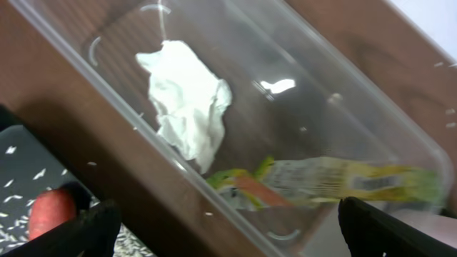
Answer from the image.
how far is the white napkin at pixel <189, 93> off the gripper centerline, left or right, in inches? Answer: 1.5 inches left
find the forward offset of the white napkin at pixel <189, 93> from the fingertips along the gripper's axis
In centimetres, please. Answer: about 14.2 centimetres
